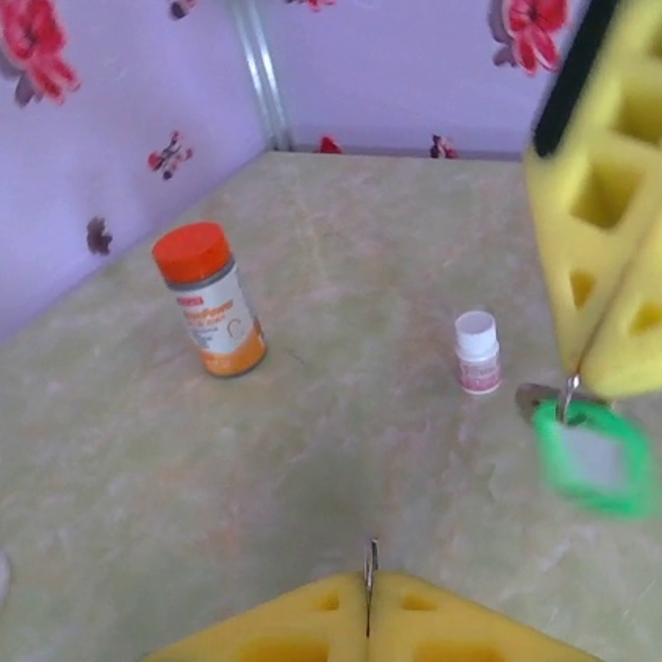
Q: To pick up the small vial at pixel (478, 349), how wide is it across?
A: About 2.6cm.
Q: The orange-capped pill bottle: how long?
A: About 11.4cm.
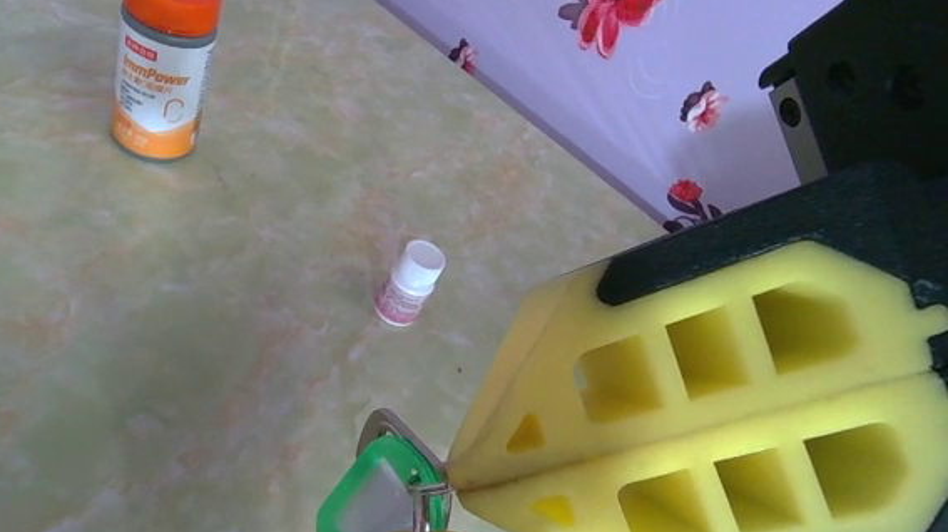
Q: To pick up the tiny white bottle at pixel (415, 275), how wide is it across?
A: About 2.7cm.
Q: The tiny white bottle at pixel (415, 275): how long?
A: About 5.5cm.
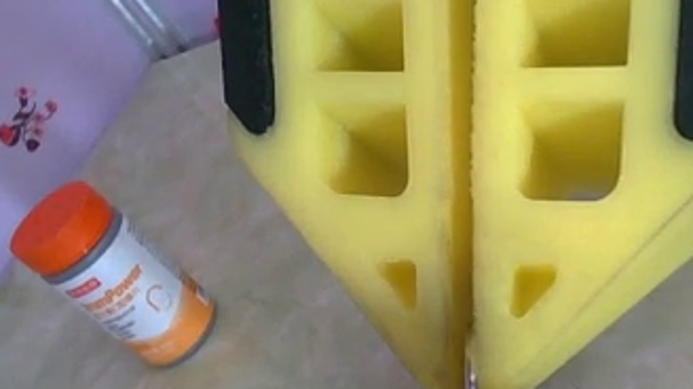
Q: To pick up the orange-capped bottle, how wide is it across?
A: About 4.9cm.
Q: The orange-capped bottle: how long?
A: About 11.7cm.
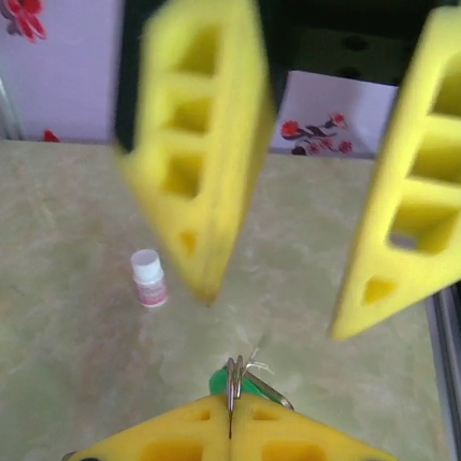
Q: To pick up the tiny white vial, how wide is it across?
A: About 2.8cm.
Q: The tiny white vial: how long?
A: About 5.6cm.
